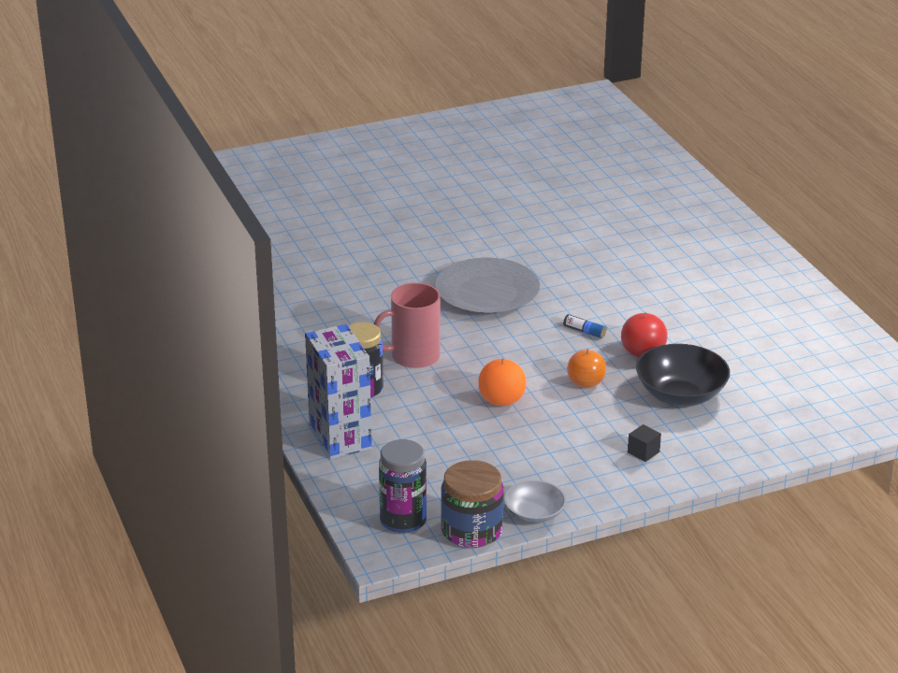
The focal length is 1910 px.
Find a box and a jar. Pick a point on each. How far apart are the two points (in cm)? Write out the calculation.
Box: at (339, 391), depth ≈ 279.5 cm
Jar: at (402, 486), depth ≈ 265.6 cm
Offset in the image plane ≈ 16.1 cm
Depth offset = 279.5 - 265.6 = 13.9 cm
Distance = √(offset in the image plane² + depth offset²) = √(16.1² + 13.9²) = 21.3 cm
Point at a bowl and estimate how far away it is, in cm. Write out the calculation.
Location: (535, 500)
Opposite edges: (505, 501), (566, 501)
Size in the image = 566 - 505 = 61 px
True size ≈ 8.8 cm
Depth = focal length × true size / size in the image = 1910 × 8.8 / 61 = 275.5 cm
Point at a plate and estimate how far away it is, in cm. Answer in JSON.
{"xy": [487, 284], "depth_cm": 326.3}
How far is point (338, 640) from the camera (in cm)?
347.5
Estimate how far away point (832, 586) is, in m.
3.603
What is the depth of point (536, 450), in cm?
287.6
